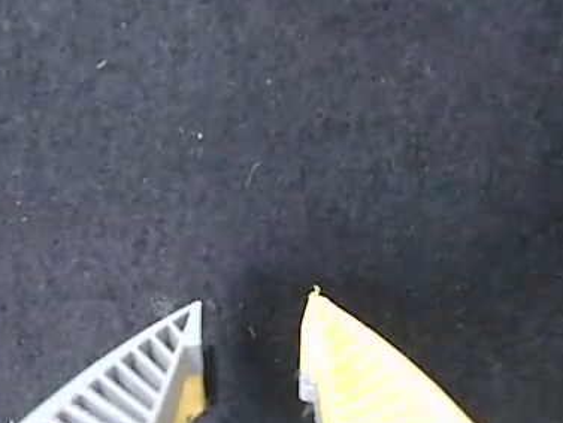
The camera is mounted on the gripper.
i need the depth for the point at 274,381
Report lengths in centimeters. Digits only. 13.4
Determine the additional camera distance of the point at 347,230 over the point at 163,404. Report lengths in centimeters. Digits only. 3.3
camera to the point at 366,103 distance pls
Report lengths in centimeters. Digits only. 13.2
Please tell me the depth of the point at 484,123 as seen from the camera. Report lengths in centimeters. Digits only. 13.0
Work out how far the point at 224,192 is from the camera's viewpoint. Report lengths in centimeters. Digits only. 13.5
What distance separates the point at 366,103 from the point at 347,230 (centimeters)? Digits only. 2.5
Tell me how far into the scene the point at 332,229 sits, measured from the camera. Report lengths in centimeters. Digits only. 13.3
